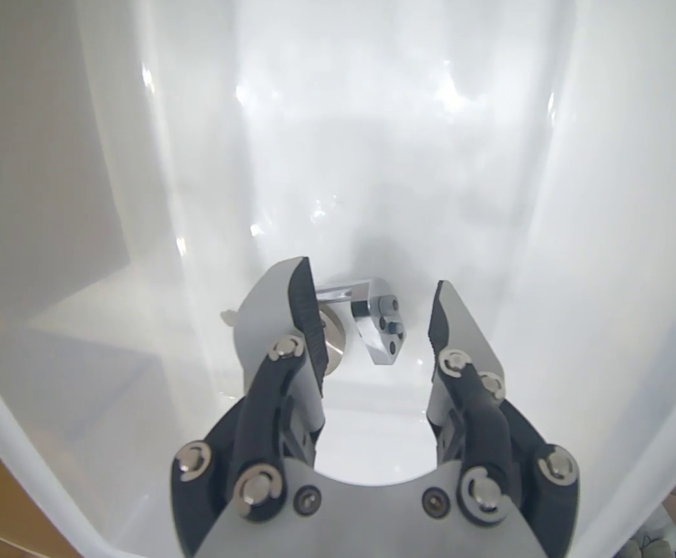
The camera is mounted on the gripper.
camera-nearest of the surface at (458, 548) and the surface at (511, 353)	surface at (458, 548)
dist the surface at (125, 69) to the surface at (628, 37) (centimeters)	19
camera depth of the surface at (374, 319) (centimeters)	13
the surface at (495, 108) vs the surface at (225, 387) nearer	surface at (495, 108)
